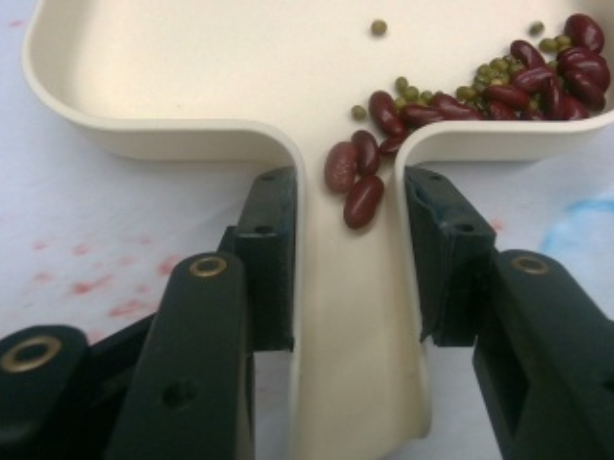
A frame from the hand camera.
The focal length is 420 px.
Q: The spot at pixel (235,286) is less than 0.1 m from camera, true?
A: yes
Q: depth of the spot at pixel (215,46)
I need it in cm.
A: 13.1 cm
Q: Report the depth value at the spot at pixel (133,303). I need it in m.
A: 0.117 m
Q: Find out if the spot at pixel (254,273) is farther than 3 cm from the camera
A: yes
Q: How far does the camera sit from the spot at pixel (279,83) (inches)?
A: 4.9 in
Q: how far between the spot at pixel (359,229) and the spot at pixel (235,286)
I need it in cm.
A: 4.8 cm
